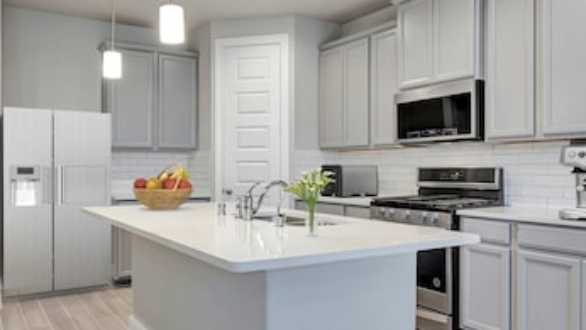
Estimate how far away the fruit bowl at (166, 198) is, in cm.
300.0
